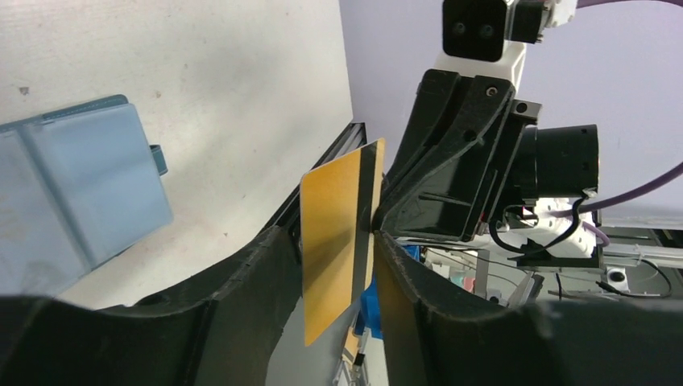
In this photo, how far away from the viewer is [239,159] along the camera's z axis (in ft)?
1.281

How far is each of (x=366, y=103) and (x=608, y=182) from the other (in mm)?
522

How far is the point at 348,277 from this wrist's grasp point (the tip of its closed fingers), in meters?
0.028

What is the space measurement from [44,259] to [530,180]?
333mm

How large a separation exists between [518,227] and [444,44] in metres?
0.211

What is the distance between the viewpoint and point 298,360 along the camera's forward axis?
0.529m

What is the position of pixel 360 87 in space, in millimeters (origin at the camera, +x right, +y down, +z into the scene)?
(45, -238, 753)

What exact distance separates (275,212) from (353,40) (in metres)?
0.425

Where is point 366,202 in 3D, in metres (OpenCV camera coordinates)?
(0.012, 0.002, 0.156)

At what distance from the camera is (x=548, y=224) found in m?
0.385

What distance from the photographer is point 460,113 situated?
0.665 ft

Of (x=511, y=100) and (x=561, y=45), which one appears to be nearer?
(x=511, y=100)

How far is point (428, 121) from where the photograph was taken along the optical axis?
0.210 m

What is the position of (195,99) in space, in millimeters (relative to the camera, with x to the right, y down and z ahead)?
(-133, -91, 321)

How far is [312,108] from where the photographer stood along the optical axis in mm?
564

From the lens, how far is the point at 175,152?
0.302 meters

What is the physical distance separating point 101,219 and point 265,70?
0.269 metres

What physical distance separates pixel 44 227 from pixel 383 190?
0.197 meters

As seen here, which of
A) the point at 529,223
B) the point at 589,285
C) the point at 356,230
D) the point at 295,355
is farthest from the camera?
the point at 589,285

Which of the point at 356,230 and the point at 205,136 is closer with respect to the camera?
the point at 356,230

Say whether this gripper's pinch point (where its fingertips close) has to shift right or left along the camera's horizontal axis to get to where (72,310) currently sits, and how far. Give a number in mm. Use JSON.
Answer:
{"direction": "left", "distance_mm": 20}

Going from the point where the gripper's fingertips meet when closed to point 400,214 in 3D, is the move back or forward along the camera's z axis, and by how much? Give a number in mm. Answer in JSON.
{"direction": "forward", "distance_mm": 28}

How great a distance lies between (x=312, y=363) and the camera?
0.579m

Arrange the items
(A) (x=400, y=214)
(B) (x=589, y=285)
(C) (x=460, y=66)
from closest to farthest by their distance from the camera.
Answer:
(A) (x=400, y=214) < (C) (x=460, y=66) < (B) (x=589, y=285)

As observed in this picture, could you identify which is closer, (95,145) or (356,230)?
(356,230)

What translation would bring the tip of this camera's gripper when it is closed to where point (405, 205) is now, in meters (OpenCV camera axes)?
(0.039, -0.013, 0.029)

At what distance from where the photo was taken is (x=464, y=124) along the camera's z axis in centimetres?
19.9
